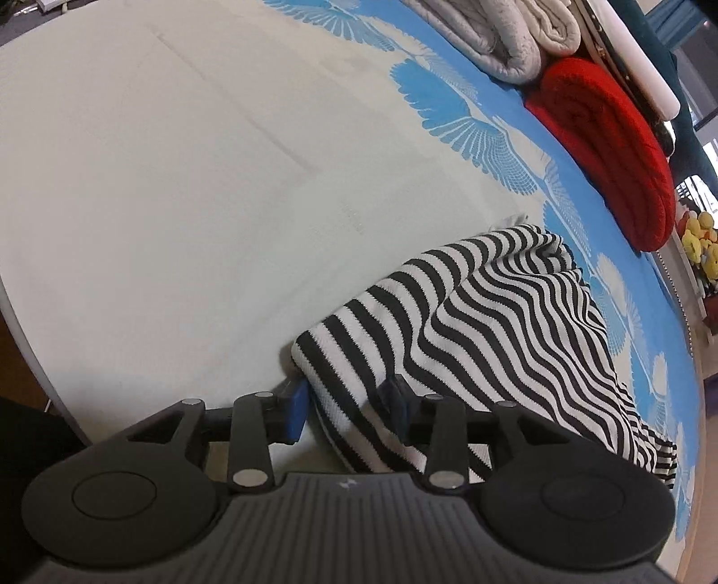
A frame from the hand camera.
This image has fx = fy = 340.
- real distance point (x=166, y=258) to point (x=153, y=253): 0.9 cm
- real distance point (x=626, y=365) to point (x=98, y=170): 69.7 cm
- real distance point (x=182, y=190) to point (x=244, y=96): 11.8 cm
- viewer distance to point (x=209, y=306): 16.7 cm
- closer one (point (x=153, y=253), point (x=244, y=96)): point (x=153, y=253)
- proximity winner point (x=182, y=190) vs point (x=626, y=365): point (x=182, y=190)
